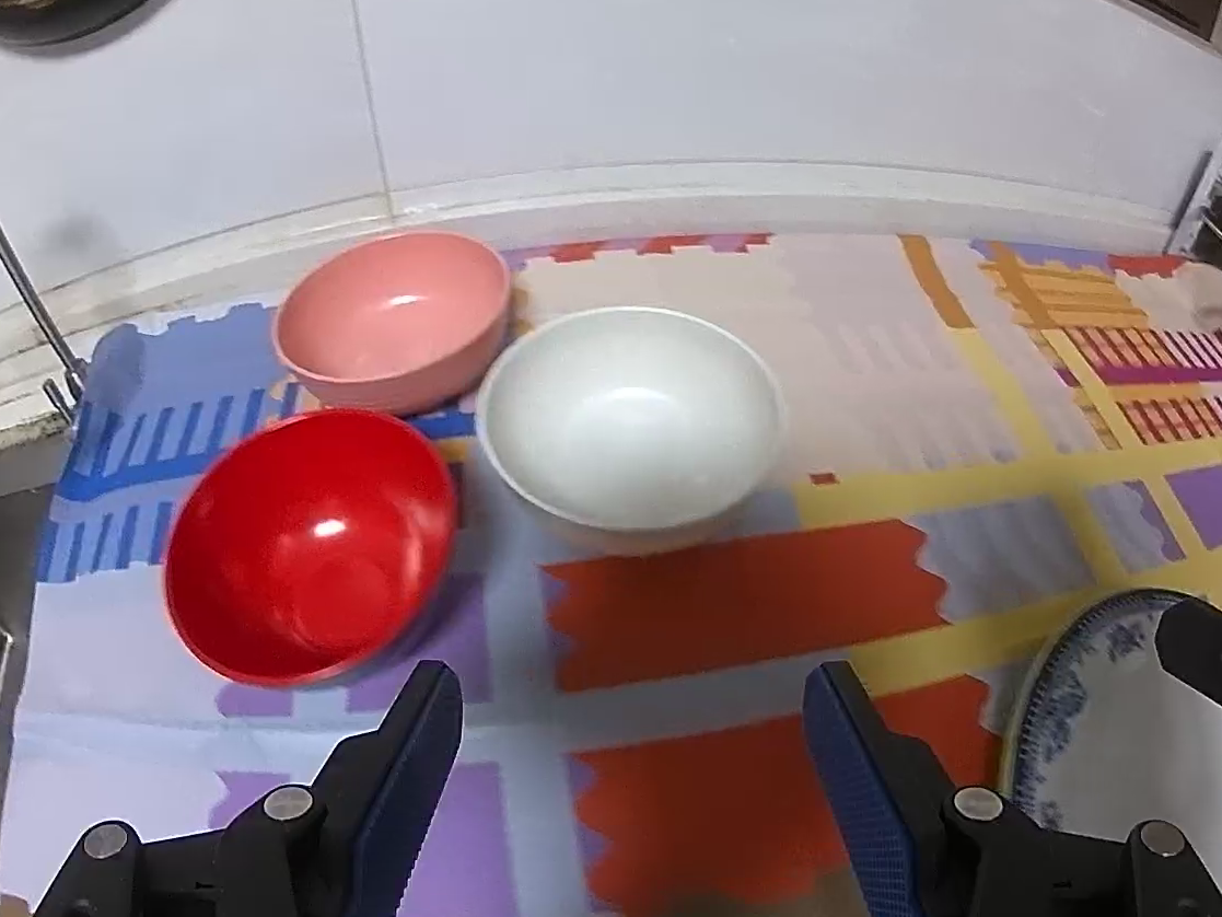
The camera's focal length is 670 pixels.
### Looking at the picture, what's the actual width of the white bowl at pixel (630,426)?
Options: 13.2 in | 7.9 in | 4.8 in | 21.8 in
4.8 in

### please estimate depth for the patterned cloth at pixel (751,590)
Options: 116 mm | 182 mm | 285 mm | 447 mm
285 mm

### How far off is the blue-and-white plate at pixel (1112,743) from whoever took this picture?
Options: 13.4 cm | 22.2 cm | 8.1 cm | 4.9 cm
22.2 cm

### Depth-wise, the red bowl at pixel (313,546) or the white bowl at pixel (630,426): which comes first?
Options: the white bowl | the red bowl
the red bowl

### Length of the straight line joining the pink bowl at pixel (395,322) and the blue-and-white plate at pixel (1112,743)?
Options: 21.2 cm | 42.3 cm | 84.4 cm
42.3 cm

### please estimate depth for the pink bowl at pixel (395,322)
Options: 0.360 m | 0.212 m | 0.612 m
0.360 m

